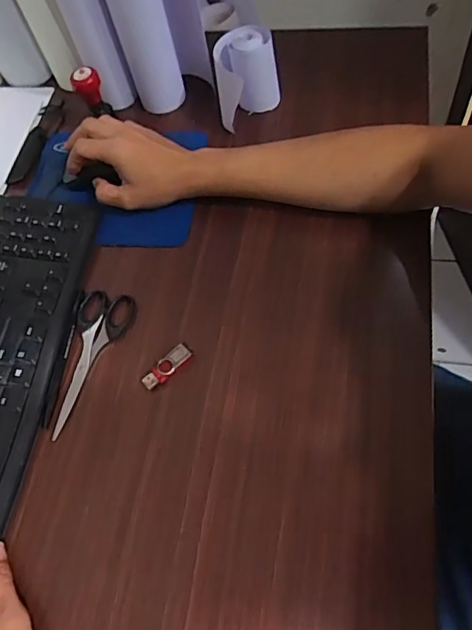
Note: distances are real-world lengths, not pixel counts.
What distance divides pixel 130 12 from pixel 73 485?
1.735 feet

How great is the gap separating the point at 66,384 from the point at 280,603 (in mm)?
271

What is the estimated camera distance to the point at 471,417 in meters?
0.584

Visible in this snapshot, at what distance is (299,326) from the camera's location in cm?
46.4

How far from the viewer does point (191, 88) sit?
2.294 ft

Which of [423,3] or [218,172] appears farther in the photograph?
[423,3]

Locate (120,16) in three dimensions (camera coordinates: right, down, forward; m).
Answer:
(-0.136, -0.352, 0.585)

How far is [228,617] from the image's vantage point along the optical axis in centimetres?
37.2

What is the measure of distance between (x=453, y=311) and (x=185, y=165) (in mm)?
1016

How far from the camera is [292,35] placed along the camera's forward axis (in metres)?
0.691

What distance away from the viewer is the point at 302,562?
383mm

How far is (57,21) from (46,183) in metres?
0.193

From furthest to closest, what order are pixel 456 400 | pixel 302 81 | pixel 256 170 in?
pixel 302 81
pixel 456 400
pixel 256 170

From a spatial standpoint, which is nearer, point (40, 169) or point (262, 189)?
point (262, 189)

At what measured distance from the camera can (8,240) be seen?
54.9 centimetres

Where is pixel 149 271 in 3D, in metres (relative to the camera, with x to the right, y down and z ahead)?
(-0.094, -0.047, 0.540)

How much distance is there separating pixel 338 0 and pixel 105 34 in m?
0.712

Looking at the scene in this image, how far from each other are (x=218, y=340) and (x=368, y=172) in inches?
8.81

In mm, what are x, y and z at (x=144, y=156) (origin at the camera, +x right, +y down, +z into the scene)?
(-100, -174, 544)

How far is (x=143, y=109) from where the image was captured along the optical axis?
67.9 centimetres

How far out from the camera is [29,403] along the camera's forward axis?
1.529 ft

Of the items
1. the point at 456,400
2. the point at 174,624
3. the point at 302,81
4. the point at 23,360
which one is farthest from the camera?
the point at 302,81

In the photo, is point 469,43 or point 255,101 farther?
point 469,43
